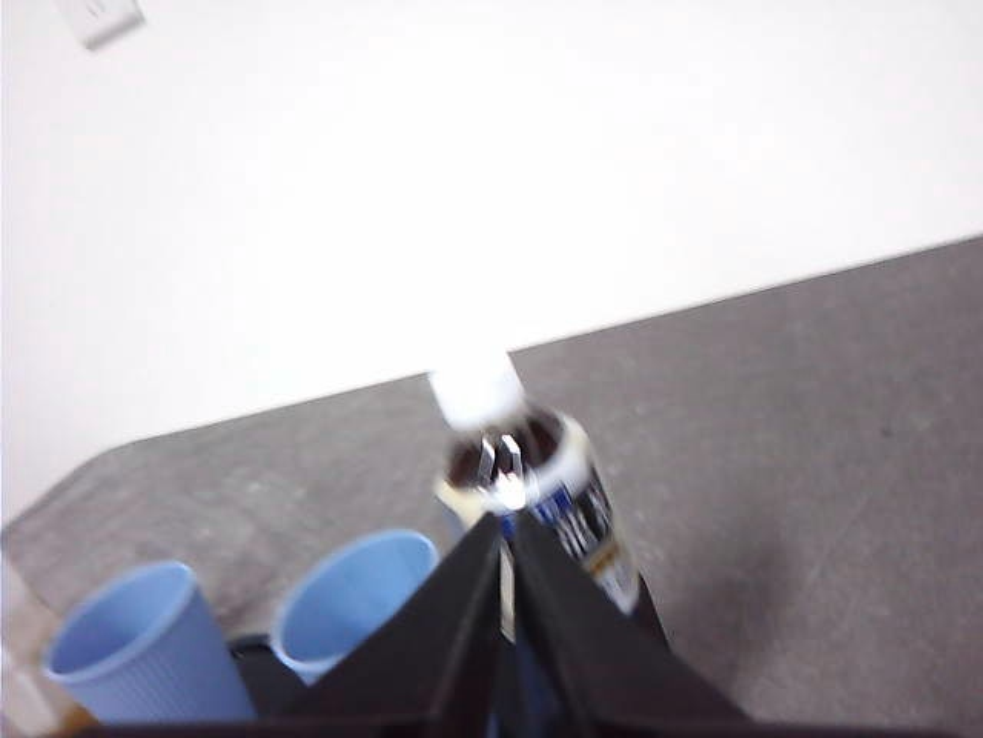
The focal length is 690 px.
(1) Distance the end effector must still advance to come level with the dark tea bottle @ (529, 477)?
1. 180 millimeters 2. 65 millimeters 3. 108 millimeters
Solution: 3
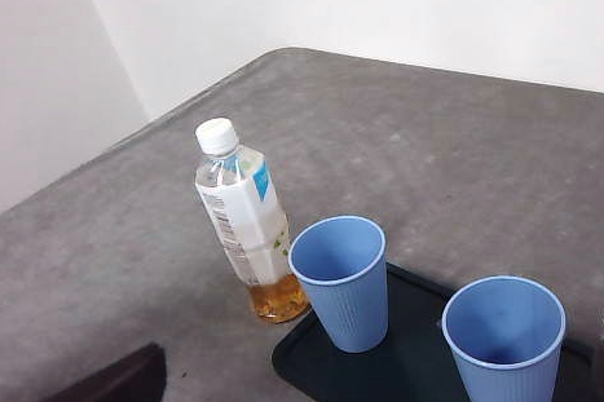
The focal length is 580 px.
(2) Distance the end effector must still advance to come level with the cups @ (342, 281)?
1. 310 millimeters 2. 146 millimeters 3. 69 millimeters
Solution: 1
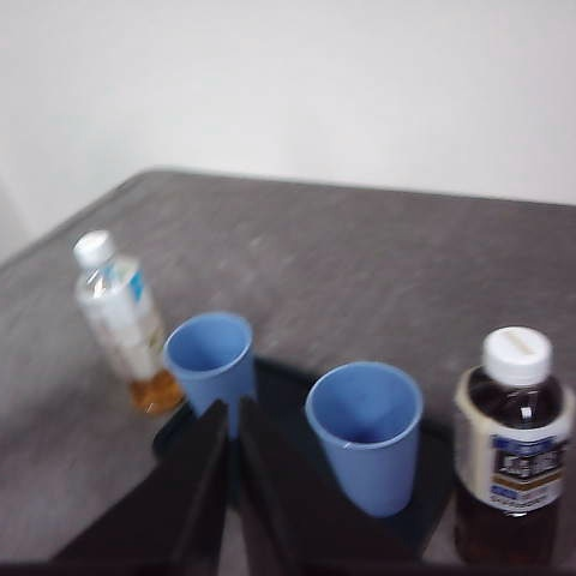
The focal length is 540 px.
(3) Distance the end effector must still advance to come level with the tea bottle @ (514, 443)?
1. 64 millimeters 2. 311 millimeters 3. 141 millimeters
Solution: 3
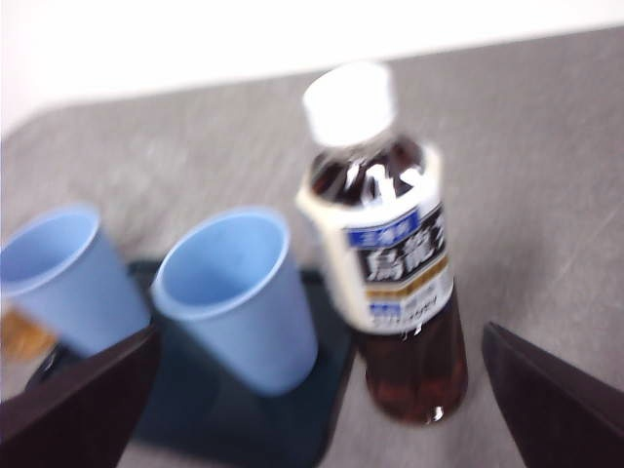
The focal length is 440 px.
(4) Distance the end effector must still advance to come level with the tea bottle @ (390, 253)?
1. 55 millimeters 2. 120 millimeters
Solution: 1
